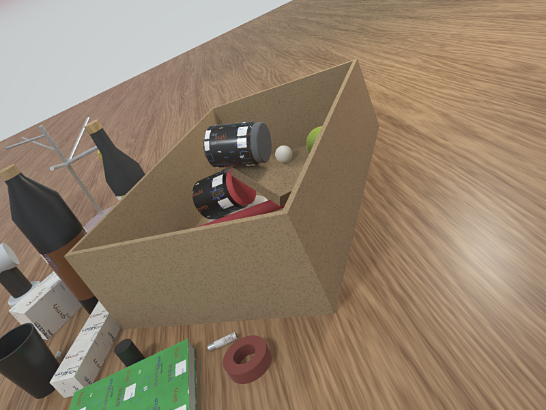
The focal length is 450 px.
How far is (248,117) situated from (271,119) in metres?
0.063

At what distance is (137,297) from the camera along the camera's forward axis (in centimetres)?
71.4

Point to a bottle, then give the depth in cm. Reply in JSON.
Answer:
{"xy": [48, 228], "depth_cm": 77.4}

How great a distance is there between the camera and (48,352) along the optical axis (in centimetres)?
71.4

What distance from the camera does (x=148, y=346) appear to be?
711mm

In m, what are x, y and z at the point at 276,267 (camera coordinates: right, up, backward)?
(0.005, -0.082, -0.584)

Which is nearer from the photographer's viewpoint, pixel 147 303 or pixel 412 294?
pixel 412 294

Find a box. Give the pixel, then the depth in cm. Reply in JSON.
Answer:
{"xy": [47, 306], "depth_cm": 85.7}

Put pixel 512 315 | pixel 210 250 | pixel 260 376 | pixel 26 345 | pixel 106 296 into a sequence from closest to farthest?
pixel 512 315 → pixel 260 376 → pixel 210 250 → pixel 26 345 → pixel 106 296

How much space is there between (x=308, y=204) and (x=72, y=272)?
0.486 metres

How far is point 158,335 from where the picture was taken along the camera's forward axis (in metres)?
0.725

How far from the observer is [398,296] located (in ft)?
1.910

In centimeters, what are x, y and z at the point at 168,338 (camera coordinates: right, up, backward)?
(-16.6, -21.2, -70.7)

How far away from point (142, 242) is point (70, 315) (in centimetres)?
38.0

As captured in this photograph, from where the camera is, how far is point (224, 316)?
0.676 metres

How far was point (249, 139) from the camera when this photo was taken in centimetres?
79.8

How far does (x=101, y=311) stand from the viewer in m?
0.786

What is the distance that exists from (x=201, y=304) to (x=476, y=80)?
32.96 inches

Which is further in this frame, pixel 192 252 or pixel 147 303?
pixel 147 303
